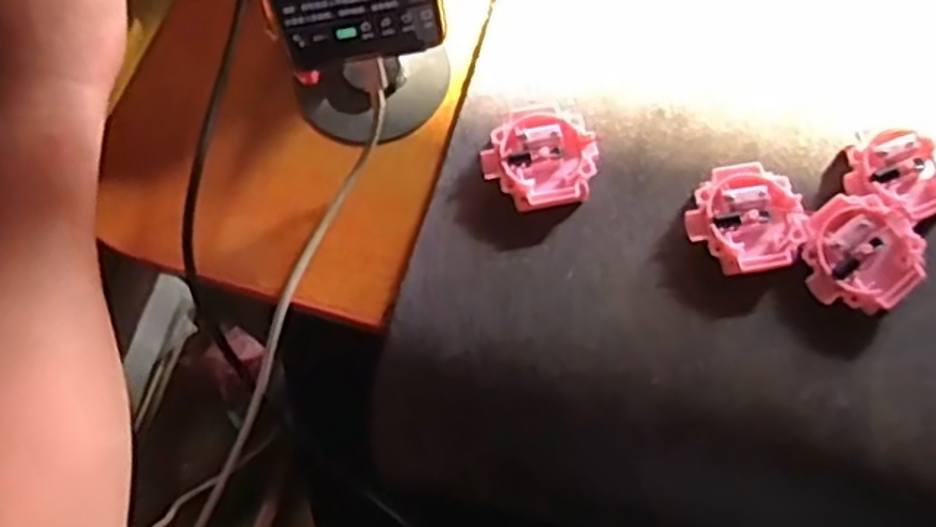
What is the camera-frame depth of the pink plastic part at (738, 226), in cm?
40.5
